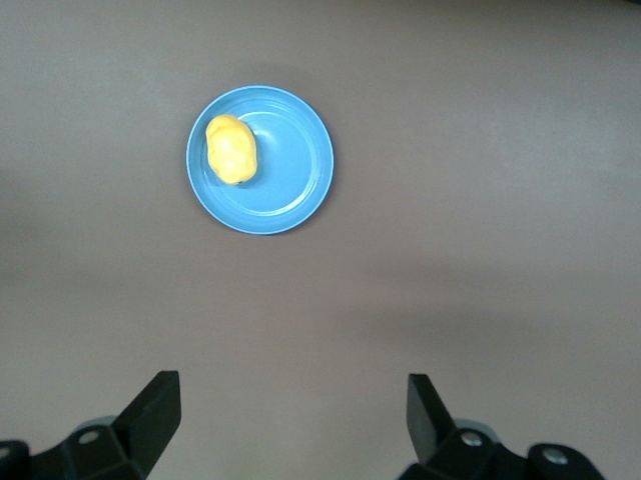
In your own frame, how far and which ways do you need to move to touch the potato at column 231, row 150? -> Approximately 10.3 centimetres left, 13.7 centimetres up and 35.1 centimetres forward.
